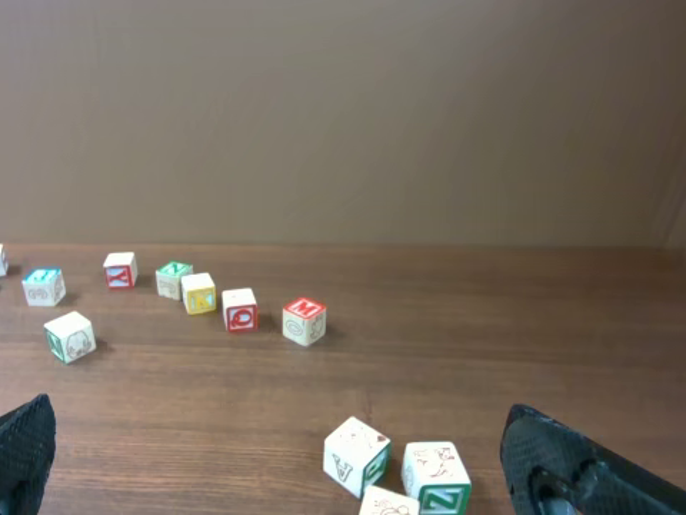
Q1. how far away is the cat cube located at (358, 445) from the camera in this shot
Give it in cm.
A1. 28.9

Q2. Judging by the image, how wide do you think the cat cube located at (358, 445) is? Give it in cm.
A2. 4.2

